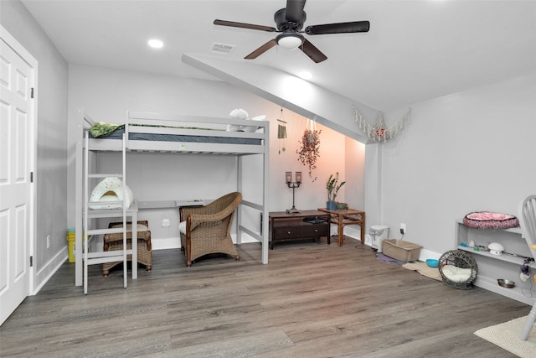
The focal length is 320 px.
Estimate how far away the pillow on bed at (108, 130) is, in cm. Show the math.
Endpoints: (89, 128), (123, 128)
True span ≈ 34.9 cm
Span in pixels = 123 − 89 = 34 px
Distance from the camera = focal length × true span ÷ span in pixels = 320 × 34.9 ÷ 34 = 328.5 cm
